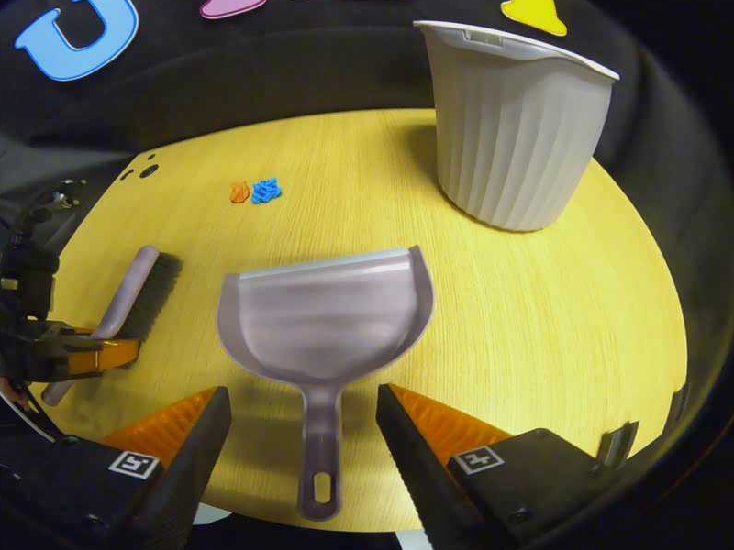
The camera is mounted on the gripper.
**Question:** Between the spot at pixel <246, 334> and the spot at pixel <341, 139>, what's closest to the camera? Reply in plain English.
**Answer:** The spot at pixel <246, 334> is nearer.

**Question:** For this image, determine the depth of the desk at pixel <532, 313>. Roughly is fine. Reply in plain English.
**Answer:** Depth: 27 centimeters.

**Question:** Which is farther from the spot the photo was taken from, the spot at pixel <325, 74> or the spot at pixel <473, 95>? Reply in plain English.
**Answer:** That's the spot at pixel <325, 74>.

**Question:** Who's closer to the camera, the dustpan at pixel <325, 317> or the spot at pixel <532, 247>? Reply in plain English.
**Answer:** I'd say the dustpan at pixel <325, 317>.

